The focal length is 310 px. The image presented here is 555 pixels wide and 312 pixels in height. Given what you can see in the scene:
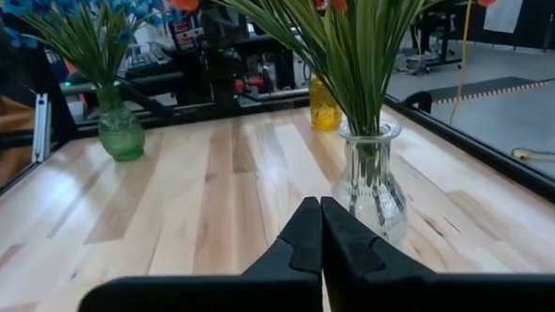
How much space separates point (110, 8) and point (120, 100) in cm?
15.8

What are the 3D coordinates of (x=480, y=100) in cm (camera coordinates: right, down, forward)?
(210.7, -57.7, 305.3)

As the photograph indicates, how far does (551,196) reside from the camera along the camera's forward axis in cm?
33.1

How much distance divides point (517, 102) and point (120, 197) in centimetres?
362.0

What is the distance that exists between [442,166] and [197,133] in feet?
1.548

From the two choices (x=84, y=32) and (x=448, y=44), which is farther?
(x=448, y=44)

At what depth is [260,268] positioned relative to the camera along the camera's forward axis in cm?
6.0

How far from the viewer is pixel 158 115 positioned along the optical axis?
28.39 inches

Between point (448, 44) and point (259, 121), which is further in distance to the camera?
point (448, 44)

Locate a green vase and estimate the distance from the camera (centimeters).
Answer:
(123, 135), 55.2 centimeters

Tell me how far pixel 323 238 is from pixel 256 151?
1.539 ft

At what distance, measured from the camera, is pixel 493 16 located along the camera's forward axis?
4610mm

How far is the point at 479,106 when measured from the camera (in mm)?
2926

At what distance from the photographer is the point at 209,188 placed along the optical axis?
1.463ft

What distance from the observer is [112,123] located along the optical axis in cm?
54.1

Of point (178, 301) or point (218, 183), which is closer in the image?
point (178, 301)

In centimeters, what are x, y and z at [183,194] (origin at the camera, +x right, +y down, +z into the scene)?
(-13.4, 5.6, 44.1)

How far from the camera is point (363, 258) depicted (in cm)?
6.3
